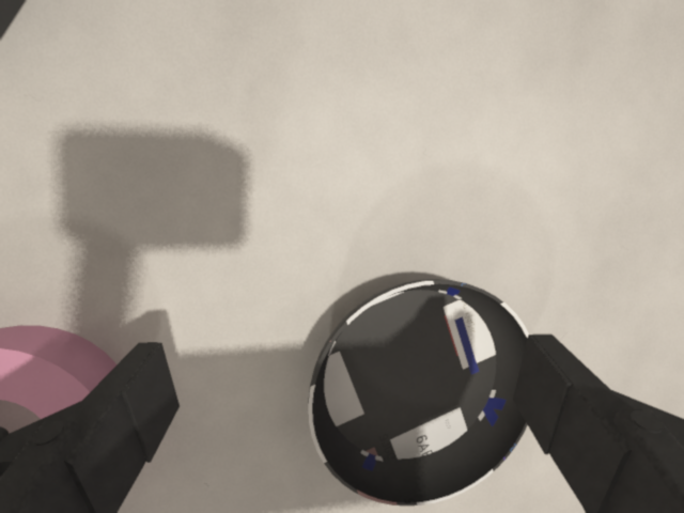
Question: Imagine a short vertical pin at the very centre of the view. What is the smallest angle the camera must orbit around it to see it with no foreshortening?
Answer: around 76 degrees

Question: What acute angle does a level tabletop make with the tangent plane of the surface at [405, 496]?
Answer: around 83 degrees

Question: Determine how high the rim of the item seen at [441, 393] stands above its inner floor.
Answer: around 0.6 inches

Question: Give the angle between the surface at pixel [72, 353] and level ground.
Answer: around 90 degrees

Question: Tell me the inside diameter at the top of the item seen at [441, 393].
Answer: around 3.4 inches

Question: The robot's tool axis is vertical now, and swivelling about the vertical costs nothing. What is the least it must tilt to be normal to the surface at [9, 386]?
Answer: around 0 degrees

